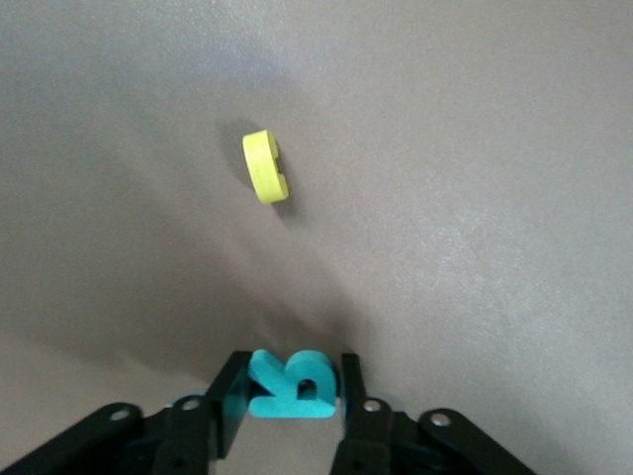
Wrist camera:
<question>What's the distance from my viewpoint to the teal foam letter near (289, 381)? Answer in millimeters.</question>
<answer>Roughly 142 millimeters.</answer>
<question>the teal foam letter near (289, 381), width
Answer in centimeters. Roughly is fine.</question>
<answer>Roughly 3 centimeters.</answer>
